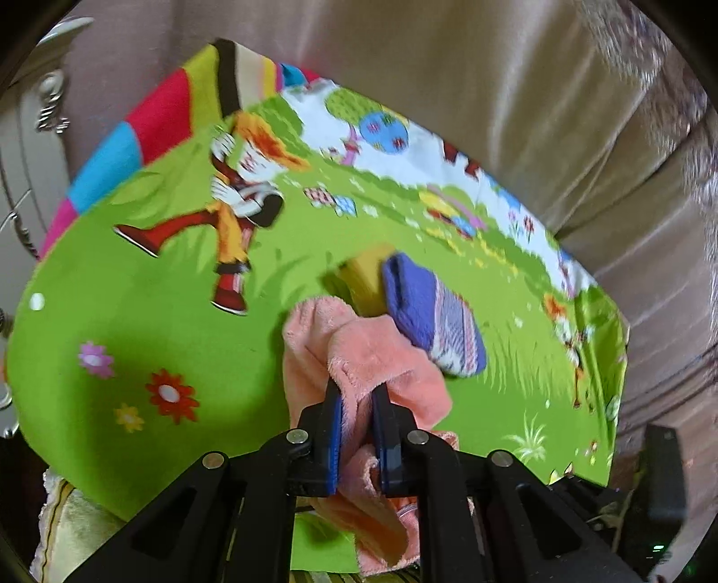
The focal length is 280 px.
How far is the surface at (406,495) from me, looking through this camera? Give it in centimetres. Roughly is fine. About 6 centimetres from the camera.
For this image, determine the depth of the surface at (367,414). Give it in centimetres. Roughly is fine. 10 centimetres.
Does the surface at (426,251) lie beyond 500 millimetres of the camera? No
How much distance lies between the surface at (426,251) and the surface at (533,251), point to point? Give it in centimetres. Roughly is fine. 39 centimetres
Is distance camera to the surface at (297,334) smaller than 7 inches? Yes
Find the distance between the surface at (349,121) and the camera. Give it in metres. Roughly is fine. Depth: 0.42 metres.
